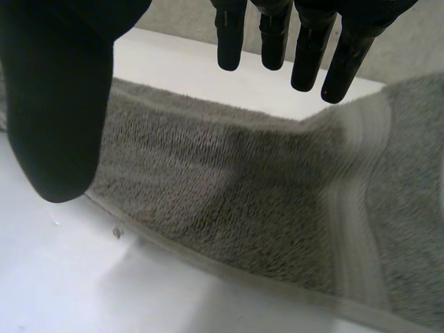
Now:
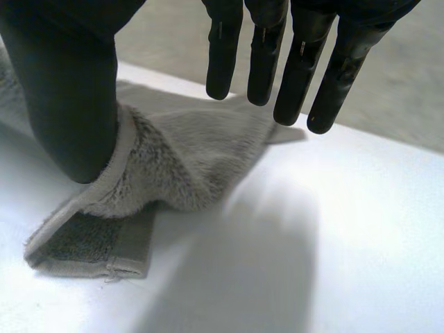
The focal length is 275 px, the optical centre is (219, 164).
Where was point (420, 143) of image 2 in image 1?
out of view
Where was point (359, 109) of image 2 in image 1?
[410, 66]
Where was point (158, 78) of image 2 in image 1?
[207, 49]
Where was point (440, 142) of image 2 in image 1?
out of view
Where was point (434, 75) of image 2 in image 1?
out of view
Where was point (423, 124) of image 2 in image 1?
out of view
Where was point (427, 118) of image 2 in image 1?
out of view
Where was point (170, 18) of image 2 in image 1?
out of view
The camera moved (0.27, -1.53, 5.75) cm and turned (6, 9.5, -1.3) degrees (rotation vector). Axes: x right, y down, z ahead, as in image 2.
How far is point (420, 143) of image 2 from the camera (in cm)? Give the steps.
In image 1: out of view, so can't triangulate
Depth: about 55.4 cm
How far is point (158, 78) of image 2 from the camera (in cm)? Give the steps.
In image 1: (207, 49)
Lens distortion: small
Without the rotation = (207, 49) rotated by (-6, -9.5, 1.3) degrees = (164, 79)
Disparity in x = 164 - 158 = 6 px, too small to triangulate
Depth: about 63.6 cm
